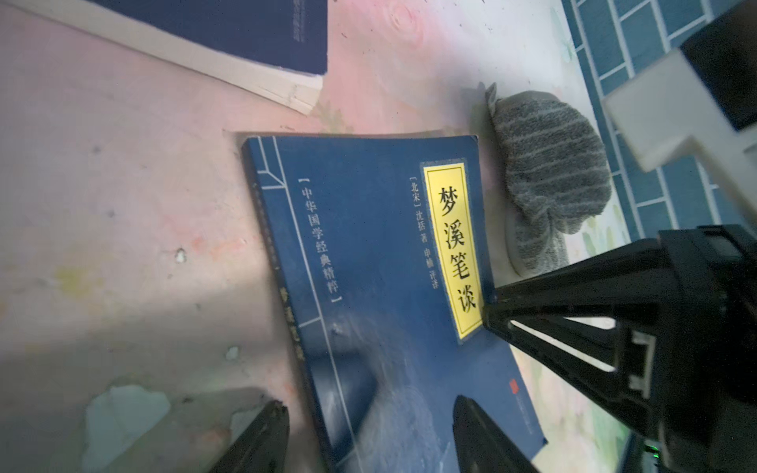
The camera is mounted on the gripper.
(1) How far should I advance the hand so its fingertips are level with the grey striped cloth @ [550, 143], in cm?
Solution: about 14.0 centimetres
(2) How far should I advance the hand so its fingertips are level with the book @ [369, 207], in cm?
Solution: about 5.3 centimetres
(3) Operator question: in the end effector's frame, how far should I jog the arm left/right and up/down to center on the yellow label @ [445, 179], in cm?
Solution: right: 4.3 centimetres, up: 5.4 centimetres
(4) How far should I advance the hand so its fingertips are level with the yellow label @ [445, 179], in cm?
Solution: about 9.0 centimetres
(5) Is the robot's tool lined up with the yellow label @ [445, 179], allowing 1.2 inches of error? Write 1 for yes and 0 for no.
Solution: 0
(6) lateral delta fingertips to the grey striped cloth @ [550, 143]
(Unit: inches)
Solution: right: 5.1 inches
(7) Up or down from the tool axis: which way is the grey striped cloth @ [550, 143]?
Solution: up
